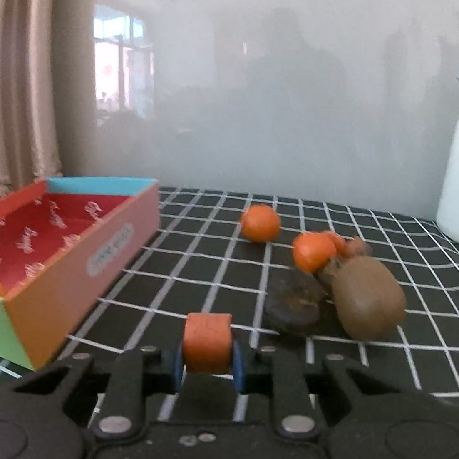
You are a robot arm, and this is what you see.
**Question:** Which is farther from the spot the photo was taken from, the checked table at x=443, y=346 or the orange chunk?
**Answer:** Measured from the camera, the farther of the checked table and the orange chunk is the checked table.

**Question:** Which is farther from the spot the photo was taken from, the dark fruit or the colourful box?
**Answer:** Measured from the camera, the farther of the dark fruit and the colourful box is the dark fruit.

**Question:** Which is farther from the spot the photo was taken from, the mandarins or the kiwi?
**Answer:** Measured from the camera, the farther of the mandarins and the kiwi is the mandarins.

